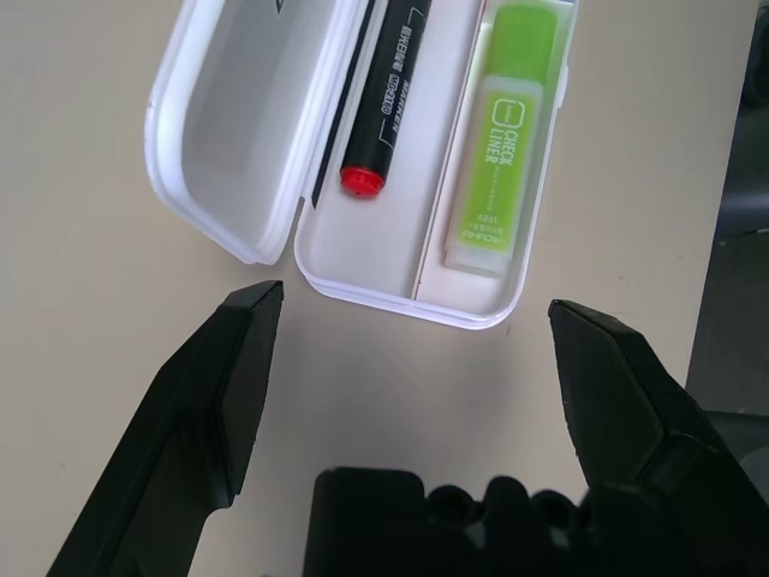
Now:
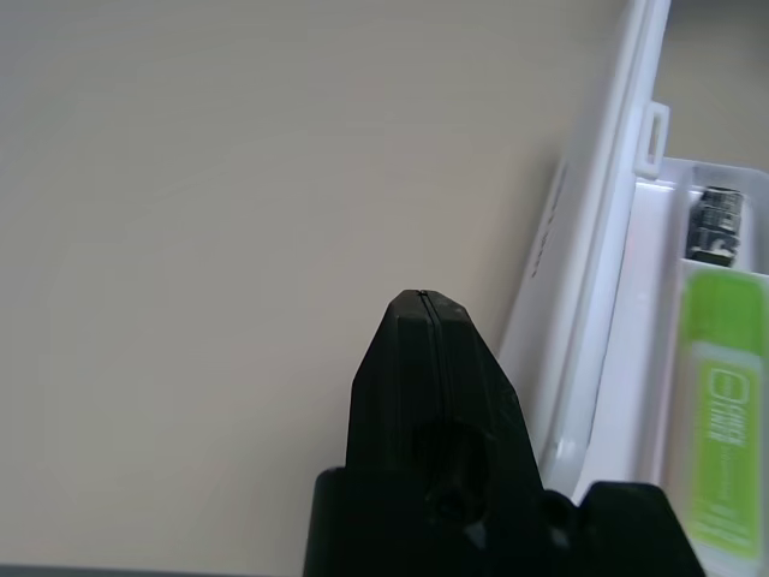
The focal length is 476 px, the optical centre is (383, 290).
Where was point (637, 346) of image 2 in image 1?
[438, 87]
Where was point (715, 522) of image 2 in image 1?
[481, 229]
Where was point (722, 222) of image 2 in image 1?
out of view
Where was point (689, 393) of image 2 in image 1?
[476, 125]
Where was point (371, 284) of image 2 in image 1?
hidden
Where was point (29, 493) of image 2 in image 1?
out of view
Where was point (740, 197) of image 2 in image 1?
out of view
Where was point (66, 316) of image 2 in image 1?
out of view
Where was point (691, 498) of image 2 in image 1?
[465, 213]
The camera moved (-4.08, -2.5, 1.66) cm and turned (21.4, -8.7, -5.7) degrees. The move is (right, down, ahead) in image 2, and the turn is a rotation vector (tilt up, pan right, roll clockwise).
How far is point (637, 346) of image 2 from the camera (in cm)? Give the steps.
Match in image 1: (438, 87)
Lens distortion: small
Without the rotation = (438, 87) rotated by (-21.4, 8.7, 5.7) degrees = (517, 282)
Shift in x = 517 − 637 = -120 px
Pixels from centre = 517 − 383 = 134 px
Depth = (focal length × move right − pixels from centre × move ahead) ÷ shift = (476 × (-4.08) − 134 × 1.66) ÷ (-120) = (-1942.08 − 222.44) ÷ (-120) = -2164.52 ÷ (-120) = 18.0 cm
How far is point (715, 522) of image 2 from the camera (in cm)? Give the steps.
Match in image 1: (481, 229)
Lens distortion: small
Without the rotation = (481, 229) rotated by (-21.4, 8.7, 5.7) degrees = (561, 426)
Shift in x = 561 − 715 = -154 px
Pixels from centre = 561 − 383 = 178 px
Depth = (focal length × move right − pixels from centre × move ahead) ÷ shift = (476 × (-4.08) − 178 × 1.66) ÷ (-154) = (-1942.08 − 295.48) ÷ (-154) = -2237.56 ÷ (-154) = 14.5 cm
